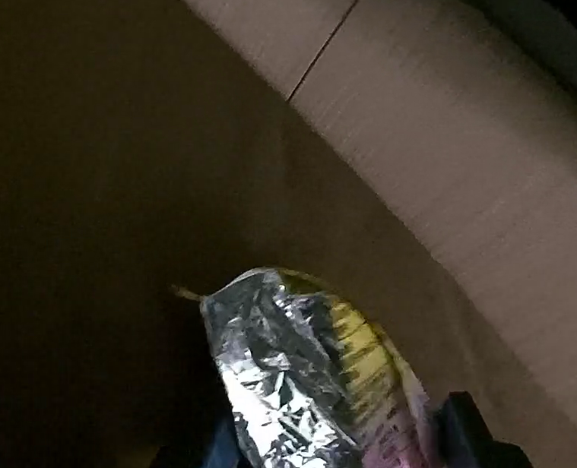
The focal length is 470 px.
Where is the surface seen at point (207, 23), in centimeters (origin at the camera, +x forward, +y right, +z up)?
(22.9, -4.5, 11.2)

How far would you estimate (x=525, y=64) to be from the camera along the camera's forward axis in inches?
5.78

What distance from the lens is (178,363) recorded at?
0.125 m

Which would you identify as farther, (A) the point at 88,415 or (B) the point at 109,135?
(B) the point at 109,135

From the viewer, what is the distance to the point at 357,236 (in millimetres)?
190

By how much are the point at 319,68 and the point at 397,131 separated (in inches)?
1.82

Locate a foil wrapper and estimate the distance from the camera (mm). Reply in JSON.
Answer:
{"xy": [338, 448], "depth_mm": 93}

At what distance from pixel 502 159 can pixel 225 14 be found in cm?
15.3

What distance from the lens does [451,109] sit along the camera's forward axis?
173 mm

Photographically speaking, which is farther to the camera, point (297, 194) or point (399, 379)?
point (297, 194)

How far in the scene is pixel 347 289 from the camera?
0.563 feet

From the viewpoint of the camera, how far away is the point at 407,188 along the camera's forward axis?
200 mm

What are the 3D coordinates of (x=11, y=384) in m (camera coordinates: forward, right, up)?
(0.098, -0.071, -0.035)

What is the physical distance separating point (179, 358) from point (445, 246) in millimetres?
127

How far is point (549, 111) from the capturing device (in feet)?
0.486

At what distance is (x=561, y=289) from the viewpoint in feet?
0.559

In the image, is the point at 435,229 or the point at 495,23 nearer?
the point at 495,23

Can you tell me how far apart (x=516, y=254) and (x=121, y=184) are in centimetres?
15.5
